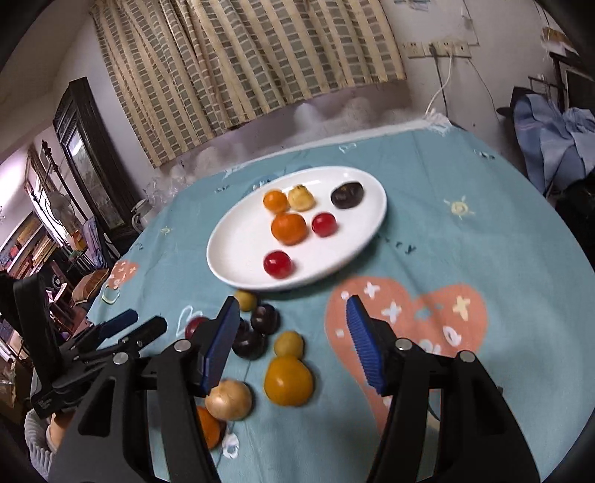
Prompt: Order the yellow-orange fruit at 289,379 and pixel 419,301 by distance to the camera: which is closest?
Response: the yellow-orange fruit at 289,379

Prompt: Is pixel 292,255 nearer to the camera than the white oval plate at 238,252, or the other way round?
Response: pixel 292,255

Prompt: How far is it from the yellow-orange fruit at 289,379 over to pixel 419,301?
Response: roughly 12.5 cm

